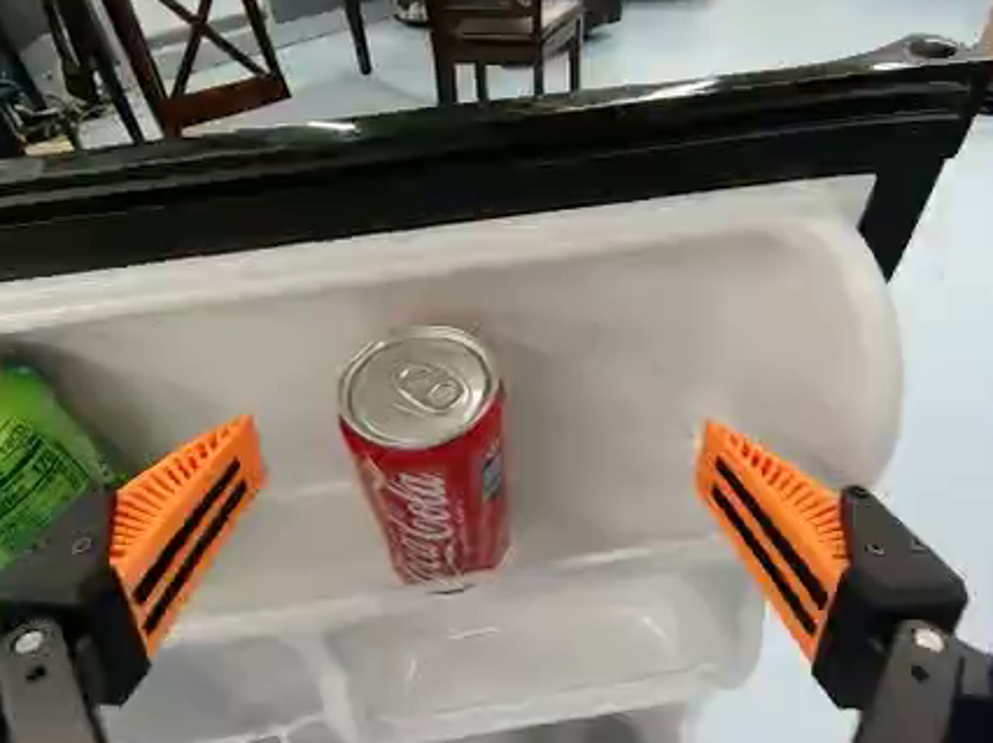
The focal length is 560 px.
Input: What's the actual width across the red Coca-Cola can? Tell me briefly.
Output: It's about 4.8 cm across.
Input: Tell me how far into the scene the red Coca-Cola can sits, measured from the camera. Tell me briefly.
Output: Looks like 18.3 cm.
